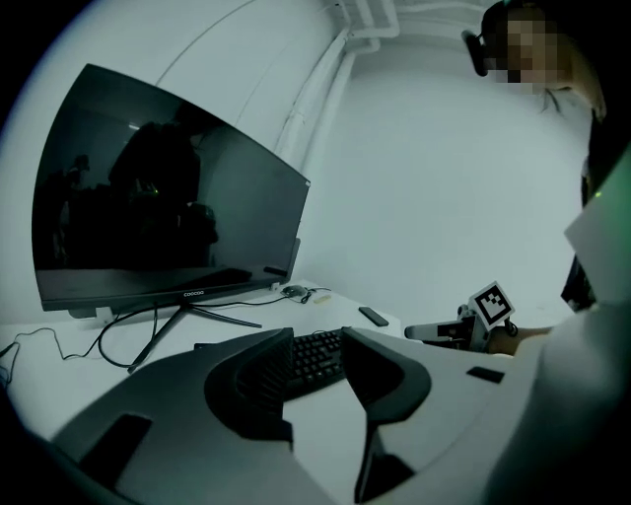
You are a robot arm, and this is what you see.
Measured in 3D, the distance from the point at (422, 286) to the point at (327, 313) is 52.5 cm.
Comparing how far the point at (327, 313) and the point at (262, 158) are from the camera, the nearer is the point at (262, 158).
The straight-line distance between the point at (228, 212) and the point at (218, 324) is 29.3 cm.
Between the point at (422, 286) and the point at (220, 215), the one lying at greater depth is the point at (422, 286).
